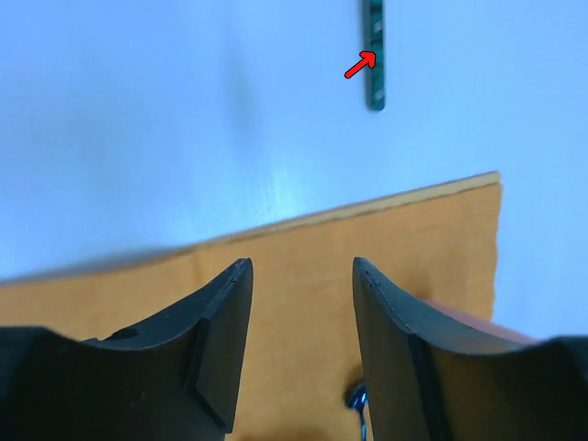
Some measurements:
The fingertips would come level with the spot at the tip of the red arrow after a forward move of 17.5 cm.
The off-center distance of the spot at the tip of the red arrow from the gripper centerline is 5.0 cm to the right.
